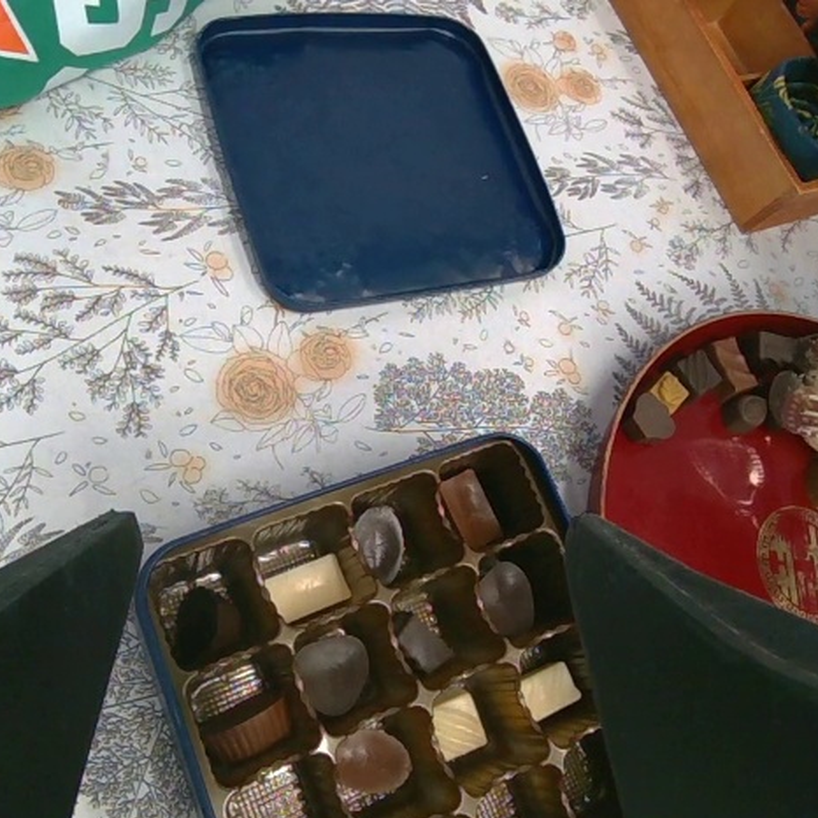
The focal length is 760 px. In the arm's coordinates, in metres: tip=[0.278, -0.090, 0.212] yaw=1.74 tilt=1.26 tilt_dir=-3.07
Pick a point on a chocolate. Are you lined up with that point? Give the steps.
Chocolate: pixel (330, 662)
Spot straight below the gripper: (236, 629)
Error right in the image ≈ 0.039 m
Error up in the image ≈ -0.013 m
Image right, in the arm's axes = (cos(yaw), sin(yaw)) = (cos(1.74), sin(1.74)) = (-0.168, 0.986)
Image up, in the arm's axes = (-sin(yaw), cos(yaw)) = (-0.986, -0.168)
Move = error right × image right + error up × image up = 0.039 × (-0.168, 0.986) + (-0.013) × (-0.986, -0.168) = (0.006, 0.041) m
New position = tip + move = (0.278, -0.090) + (0.006, 0.041) = (0.284, -0.049) m
Length of the move = √(0.006² + 0.041²) = 0.041 m
Lined up (within 0.02 m)? 0.041 ≥ 0.02, so no
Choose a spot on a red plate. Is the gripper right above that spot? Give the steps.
Red plate: pixel (703, 490)
Spot straight below the gripper: (236, 629)
Error right in the image ≈ 0.259 m
Error up in the image ≈ 0.086 m
Image right, in the arm's axes = (cos(yaw), sin(yaw)) = (cos(1.74), sin(1.74)) = (-0.168, 0.986)
Image up, in the arm's axes = (-sin(yaw), cos(yaw)) = (-0.986, -0.168)
Move = error right × image right + error up × image up = 0.259 × (-0.168, 0.986) + 0.086 × (-0.986, -0.168) = (-0.128, 0.241) m
New position = tip + move = (0.278, -0.090) + (-0.128, 0.241) = (0.150, 0.151) m
Length of the move = √((-0.128)² + 0.241²) = 0.273 m
Lined up (within 0.02 m)? 0.273 ≥ 0.02, so no
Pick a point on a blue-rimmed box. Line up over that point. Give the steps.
Blue-rimmed box: pixel (527, 782)
Spot straight below the gripper: (236, 629)
Error right in the image ≈ 0.132 m
Error up in the image ≈ -0.060 m
Image right, in the arm's axes = (cos(yaw), sin(yaw)) = (cos(1.74), sin(1.74)) = (-0.168, 0.986)
Image up, in the arm's axes = (-sin(yaw), cos(yaw)) = (-0.986, -0.168)
Move = error right × image right + error up × image up = 0.132 × (-0.168, 0.986) + (-0.060) × (-0.986, -0.168) = (0.037, 0.140) m
New position = tip + move = (0.278, -0.090) + (0.037, 0.140) = (0.315, 0.050) m
Length of the move = √(0.037² + 0.140²) = 0.145 m
Lined up already (within 0.02 m)? 0.145 ≥ 0.02, so no
